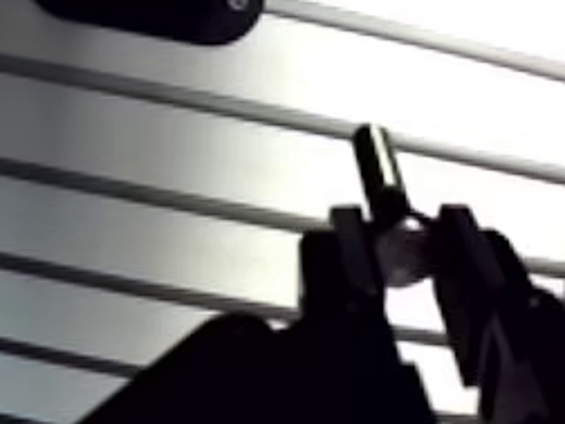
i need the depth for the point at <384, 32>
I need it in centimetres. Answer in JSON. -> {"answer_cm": 38.1}
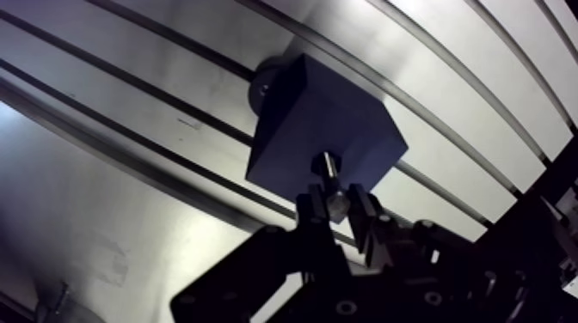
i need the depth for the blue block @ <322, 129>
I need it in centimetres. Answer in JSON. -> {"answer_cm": 18.8}
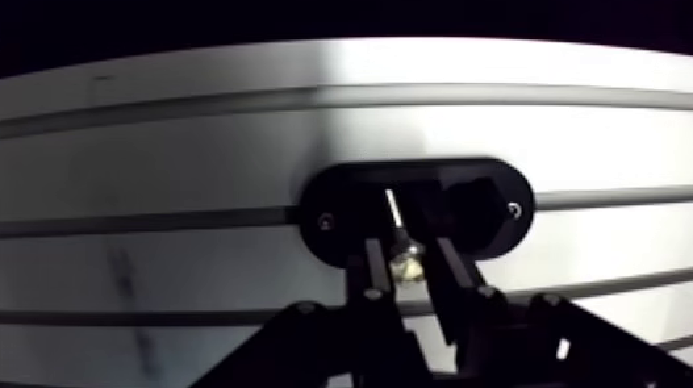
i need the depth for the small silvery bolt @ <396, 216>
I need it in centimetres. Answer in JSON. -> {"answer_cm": 19.2}
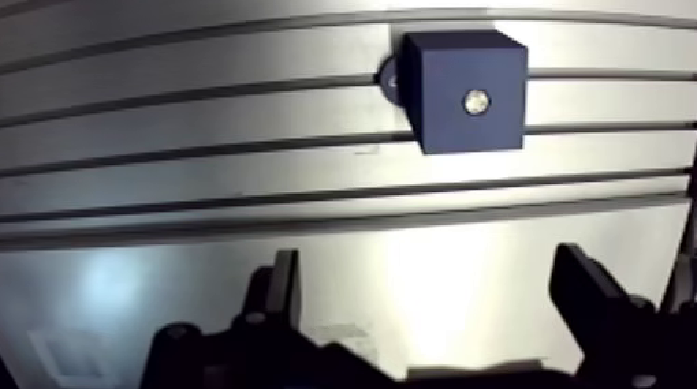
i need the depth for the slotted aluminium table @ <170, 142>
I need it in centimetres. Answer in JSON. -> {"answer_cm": 42.2}
